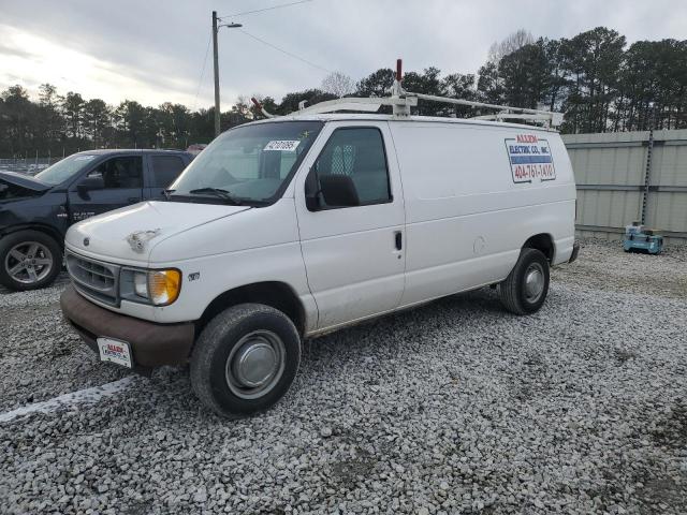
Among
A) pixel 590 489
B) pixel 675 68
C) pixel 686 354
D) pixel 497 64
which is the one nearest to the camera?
pixel 590 489

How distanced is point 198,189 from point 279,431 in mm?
1926

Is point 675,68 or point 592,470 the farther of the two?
point 675,68

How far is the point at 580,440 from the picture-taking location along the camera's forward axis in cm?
306

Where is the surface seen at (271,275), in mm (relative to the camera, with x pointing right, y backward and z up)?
(-492, -3256, -120)

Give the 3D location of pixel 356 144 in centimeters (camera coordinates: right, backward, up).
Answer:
(11, -386, 91)

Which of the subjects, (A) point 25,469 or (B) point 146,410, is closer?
(A) point 25,469

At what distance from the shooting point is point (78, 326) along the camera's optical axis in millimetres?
3402

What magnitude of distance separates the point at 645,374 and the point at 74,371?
4.77 metres

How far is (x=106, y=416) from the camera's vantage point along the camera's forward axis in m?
3.25

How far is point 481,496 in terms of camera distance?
256 cm

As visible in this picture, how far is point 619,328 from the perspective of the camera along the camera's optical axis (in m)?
5.19

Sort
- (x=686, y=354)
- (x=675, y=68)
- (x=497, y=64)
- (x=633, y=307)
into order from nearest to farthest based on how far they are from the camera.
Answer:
1. (x=686, y=354)
2. (x=633, y=307)
3. (x=675, y=68)
4. (x=497, y=64)

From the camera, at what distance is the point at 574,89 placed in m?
42.4

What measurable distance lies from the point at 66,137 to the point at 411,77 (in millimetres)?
56014

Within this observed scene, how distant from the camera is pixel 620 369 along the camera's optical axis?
4.14 meters

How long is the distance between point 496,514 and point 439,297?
2.38m

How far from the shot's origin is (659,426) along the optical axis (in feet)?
10.7

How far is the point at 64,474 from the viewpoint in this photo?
8.77 feet

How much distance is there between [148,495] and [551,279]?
6.74 metres

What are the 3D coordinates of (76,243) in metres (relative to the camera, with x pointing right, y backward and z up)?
(-1.95, -3.51, 0.11)

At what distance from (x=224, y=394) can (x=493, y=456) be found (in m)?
1.71

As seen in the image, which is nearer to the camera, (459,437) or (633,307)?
(459,437)
